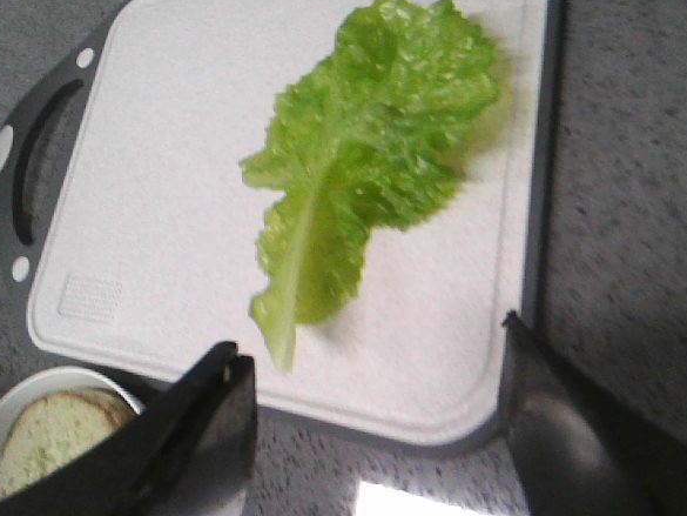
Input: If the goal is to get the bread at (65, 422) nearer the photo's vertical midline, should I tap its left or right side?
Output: left
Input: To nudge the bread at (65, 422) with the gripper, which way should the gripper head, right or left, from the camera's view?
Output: left
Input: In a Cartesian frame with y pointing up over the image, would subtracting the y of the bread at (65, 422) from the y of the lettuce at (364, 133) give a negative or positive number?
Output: positive
